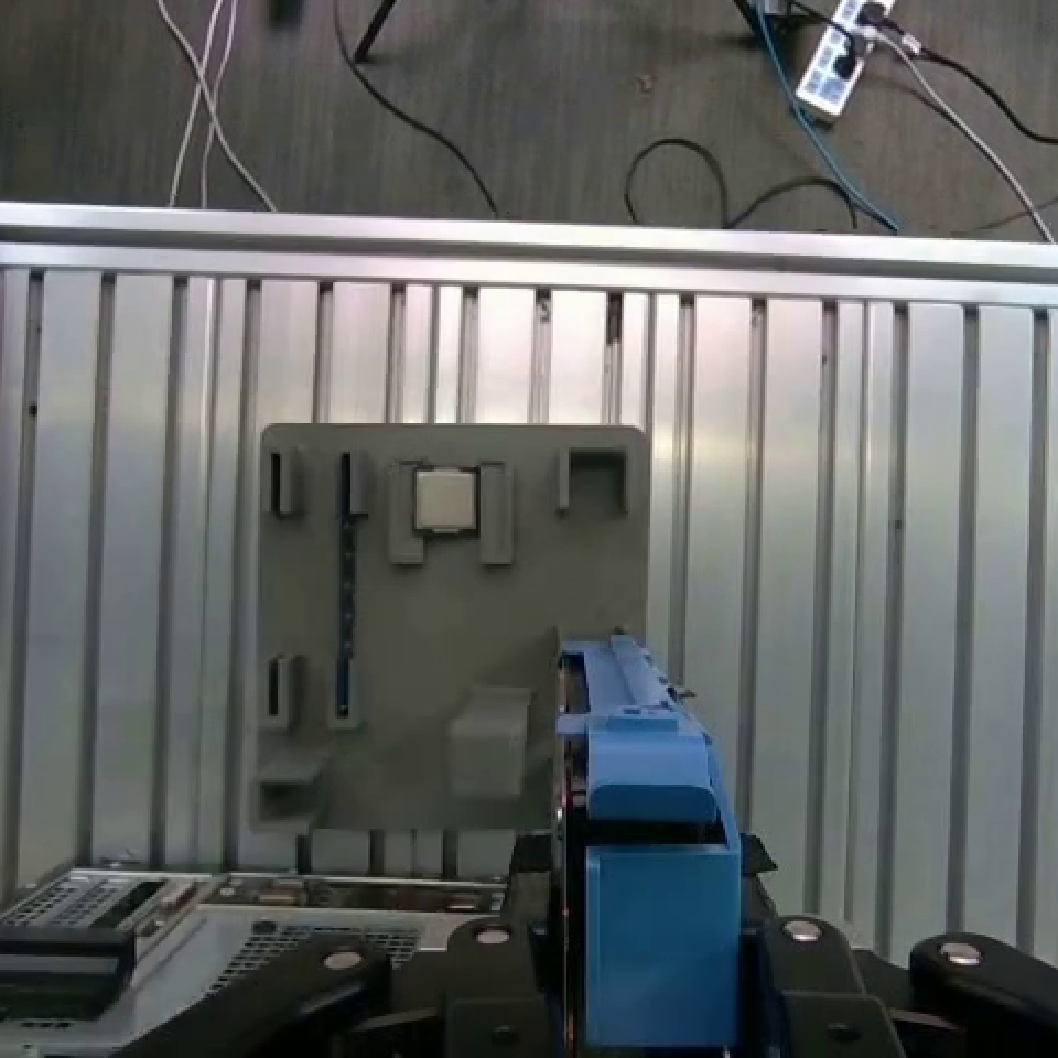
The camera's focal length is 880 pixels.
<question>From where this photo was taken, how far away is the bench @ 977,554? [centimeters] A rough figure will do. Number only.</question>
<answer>49</answer>
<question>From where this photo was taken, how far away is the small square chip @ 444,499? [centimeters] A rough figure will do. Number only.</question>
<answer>46</answer>
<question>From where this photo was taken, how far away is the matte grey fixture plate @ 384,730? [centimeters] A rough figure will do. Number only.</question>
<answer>47</answer>
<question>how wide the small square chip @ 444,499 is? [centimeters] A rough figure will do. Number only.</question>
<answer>3</answer>
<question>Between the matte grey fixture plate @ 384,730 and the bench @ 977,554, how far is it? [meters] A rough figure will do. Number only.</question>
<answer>0.34</answer>
